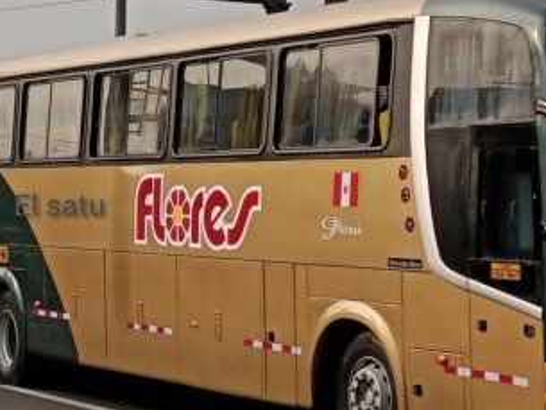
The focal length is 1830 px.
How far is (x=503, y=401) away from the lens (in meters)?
11.0

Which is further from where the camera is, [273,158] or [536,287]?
[273,158]

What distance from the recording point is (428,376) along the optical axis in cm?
1185

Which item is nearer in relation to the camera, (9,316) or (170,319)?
(170,319)

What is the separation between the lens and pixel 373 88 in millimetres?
12647

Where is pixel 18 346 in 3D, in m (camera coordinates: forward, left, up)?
(18.79, 2.57, -1.43)

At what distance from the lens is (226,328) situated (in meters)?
14.7

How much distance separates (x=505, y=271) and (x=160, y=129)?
5593 mm

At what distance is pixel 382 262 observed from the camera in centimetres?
1242

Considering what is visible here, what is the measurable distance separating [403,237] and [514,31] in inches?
67.8

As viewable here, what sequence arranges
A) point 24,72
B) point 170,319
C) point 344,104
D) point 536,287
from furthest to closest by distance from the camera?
point 24,72
point 170,319
point 344,104
point 536,287

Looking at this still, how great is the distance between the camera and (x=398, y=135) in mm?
12261

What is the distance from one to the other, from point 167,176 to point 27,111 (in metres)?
3.55

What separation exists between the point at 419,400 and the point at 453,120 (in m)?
1.84

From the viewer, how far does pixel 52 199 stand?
18124 mm

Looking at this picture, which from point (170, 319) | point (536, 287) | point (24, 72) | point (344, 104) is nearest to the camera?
point (536, 287)

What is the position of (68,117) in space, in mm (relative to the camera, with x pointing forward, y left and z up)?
(17892, 1972, 850)

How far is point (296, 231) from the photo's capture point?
536 inches

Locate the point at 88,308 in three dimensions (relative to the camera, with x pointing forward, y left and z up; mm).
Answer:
(17352, 1724, -972)

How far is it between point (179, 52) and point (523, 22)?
17.1 ft

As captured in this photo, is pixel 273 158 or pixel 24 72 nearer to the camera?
pixel 273 158

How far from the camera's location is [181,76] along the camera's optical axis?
1567 centimetres

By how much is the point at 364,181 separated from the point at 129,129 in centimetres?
444
